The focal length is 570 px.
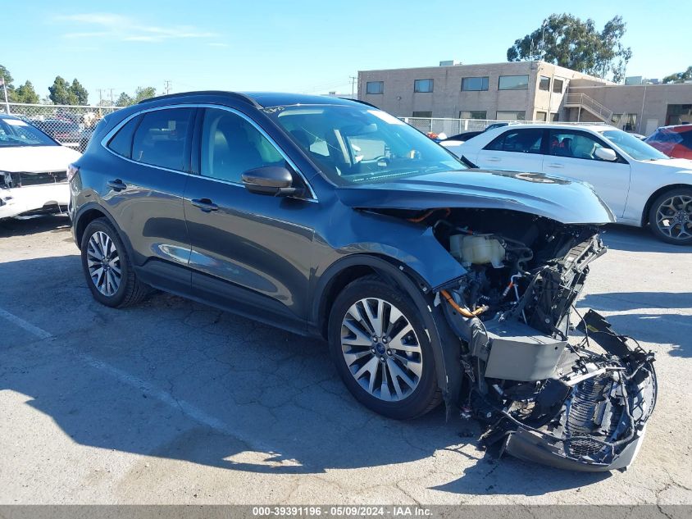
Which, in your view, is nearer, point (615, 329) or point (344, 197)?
point (344, 197)

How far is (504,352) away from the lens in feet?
9.84

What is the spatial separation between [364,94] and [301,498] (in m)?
55.0

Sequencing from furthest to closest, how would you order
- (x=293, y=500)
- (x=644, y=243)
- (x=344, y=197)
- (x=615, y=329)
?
(x=644, y=243)
(x=615, y=329)
(x=344, y=197)
(x=293, y=500)

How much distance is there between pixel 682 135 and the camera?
40.9 feet

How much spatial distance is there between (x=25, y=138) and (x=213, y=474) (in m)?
8.65

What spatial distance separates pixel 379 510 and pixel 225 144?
2850 mm

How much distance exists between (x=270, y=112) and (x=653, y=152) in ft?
25.7

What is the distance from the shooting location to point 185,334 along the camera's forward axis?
4907 millimetres

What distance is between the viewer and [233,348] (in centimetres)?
462

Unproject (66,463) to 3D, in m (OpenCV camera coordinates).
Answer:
(-1.55, 1.13, 3.14)

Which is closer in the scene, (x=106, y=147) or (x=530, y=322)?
(x=530, y=322)

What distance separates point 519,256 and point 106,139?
13.2 feet

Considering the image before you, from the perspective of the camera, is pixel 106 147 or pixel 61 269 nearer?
pixel 106 147

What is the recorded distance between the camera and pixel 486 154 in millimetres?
10350

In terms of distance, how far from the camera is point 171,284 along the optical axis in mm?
4763

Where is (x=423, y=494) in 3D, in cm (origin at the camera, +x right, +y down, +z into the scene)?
(39, 120, 288)

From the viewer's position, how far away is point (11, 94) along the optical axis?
217ft

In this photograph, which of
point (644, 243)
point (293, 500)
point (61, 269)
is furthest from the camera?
point (644, 243)

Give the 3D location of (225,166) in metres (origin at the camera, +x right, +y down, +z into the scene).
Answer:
(-0.92, -0.71, 4.30)

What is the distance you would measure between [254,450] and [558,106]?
172 ft

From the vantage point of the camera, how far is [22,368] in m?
4.24

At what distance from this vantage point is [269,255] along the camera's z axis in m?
3.94
